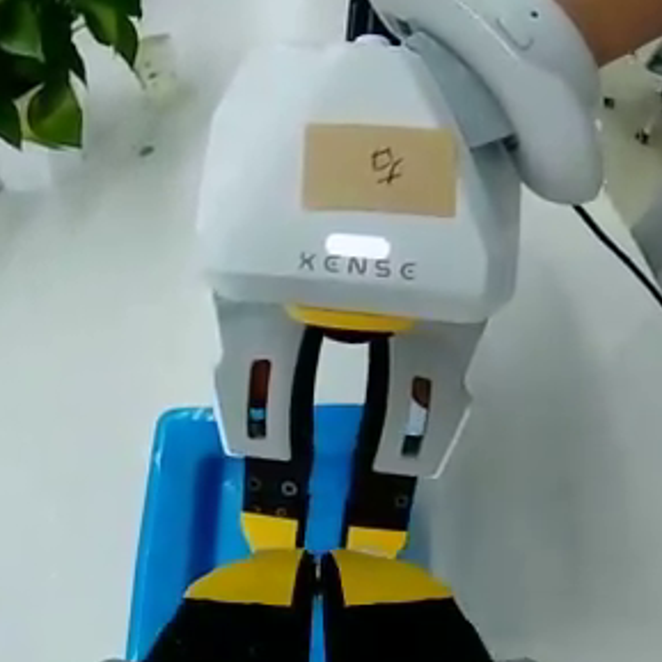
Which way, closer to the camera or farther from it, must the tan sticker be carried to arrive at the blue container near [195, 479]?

farther

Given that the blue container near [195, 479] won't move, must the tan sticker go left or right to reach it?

left

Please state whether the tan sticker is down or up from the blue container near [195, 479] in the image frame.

up

